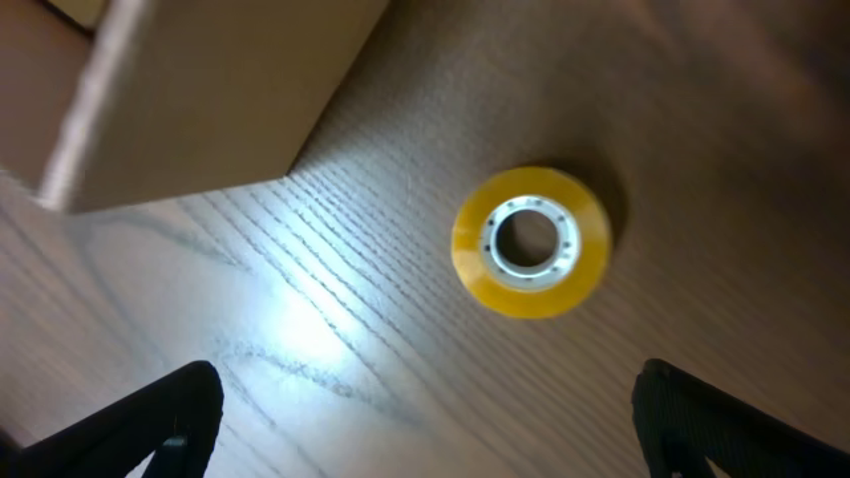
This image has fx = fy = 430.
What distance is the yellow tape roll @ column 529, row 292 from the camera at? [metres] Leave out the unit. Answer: 0.161
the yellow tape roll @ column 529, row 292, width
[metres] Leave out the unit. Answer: 0.057
